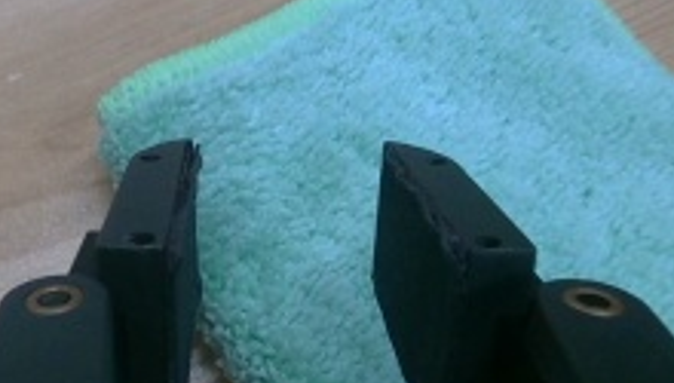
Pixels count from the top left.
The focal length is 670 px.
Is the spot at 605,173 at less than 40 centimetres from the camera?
yes
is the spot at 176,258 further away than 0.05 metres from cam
yes
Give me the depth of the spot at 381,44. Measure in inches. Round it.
roughly 6 inches
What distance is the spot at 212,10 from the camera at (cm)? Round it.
roughly 16 centimetres
